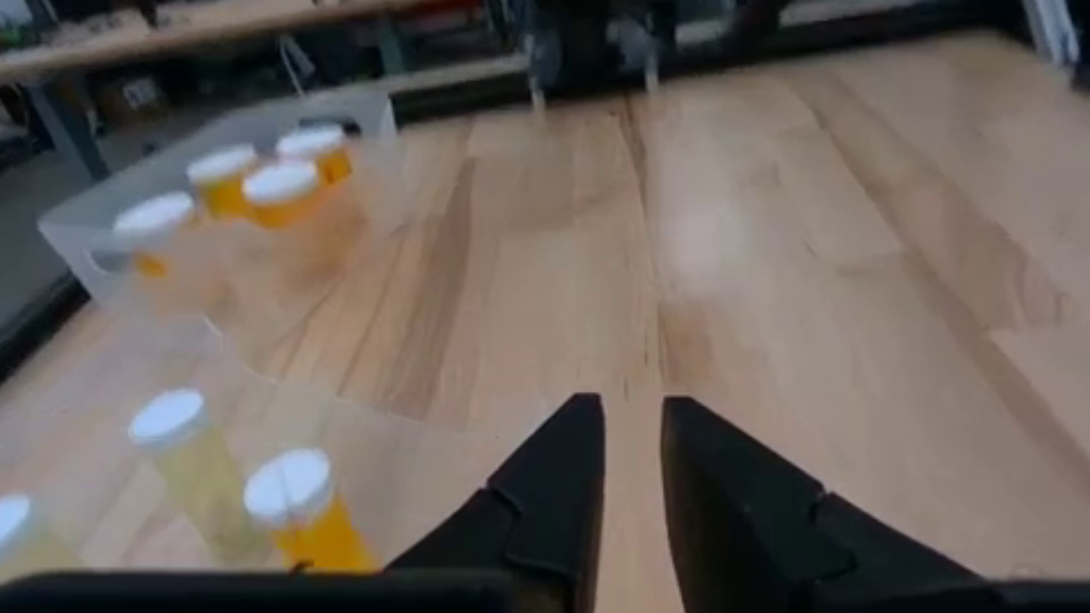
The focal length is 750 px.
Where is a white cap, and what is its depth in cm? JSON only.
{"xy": [287, 487], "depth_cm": 22.0}
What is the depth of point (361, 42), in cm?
327.9
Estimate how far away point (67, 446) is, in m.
0.367
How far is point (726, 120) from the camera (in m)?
0.596
